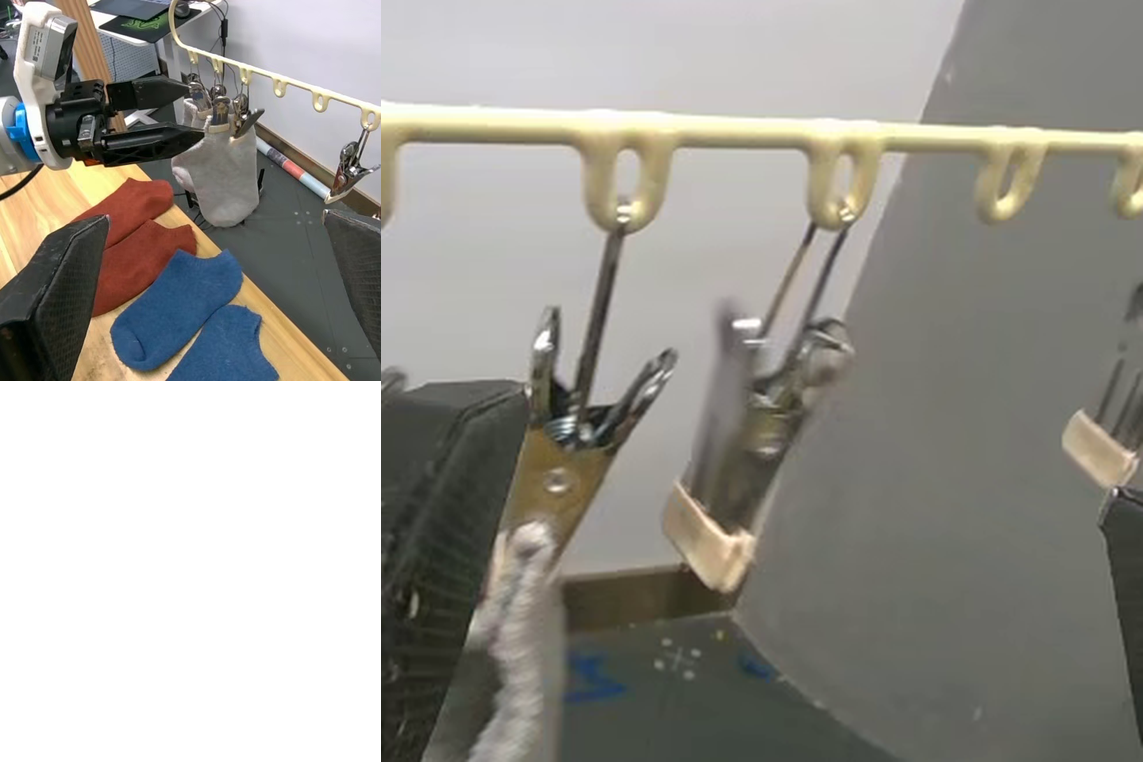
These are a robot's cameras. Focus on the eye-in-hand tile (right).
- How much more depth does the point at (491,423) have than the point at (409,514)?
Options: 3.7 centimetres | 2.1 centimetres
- 2.1 centimetres
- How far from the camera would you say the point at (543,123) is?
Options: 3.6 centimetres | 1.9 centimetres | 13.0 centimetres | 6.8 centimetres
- 13.0 centimetres
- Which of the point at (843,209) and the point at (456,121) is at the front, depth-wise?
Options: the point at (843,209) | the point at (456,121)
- the point at (456,121)
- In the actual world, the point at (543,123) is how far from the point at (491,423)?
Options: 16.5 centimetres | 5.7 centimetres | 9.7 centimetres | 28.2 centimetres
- 5.7 centimetres
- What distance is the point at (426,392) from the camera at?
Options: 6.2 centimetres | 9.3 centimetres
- 9.3 centimetres
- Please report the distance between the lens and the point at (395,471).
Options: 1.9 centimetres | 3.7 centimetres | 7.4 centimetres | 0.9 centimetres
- 7.4 centimetres
